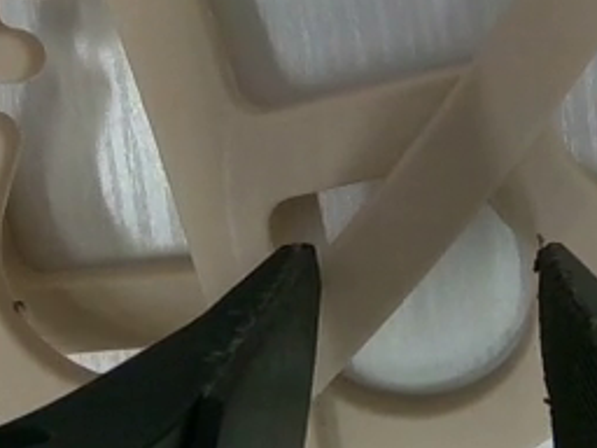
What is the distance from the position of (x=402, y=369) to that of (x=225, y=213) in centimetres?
4.7

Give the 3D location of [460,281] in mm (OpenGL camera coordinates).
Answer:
(31, -11, -170)

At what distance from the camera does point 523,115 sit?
0.148 metres

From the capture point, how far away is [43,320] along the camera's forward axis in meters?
0.186

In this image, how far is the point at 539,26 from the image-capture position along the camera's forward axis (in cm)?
14.2

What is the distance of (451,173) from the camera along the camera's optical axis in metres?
0.153

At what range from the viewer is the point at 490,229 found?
165 millimetres

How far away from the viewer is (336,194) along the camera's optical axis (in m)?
0.166

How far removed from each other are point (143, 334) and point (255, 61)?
0.058 meters

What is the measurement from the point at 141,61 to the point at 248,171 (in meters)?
0.027

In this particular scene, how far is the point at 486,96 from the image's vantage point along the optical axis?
0.148 m

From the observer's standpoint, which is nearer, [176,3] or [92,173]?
[176,3]

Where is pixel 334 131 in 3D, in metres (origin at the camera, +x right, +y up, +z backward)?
(0.006, 0.016, -0.158)

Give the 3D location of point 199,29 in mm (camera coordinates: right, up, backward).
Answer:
(-17, 34, -158)

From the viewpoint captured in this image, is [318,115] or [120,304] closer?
[318,115]

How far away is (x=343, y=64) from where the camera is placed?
0.160 metres

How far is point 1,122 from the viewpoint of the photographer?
0.556ft

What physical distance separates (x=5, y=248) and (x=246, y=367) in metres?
0.102

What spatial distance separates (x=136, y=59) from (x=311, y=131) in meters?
0.033

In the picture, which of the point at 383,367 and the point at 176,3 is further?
the point at 383,367

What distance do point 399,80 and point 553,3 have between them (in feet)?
0.096
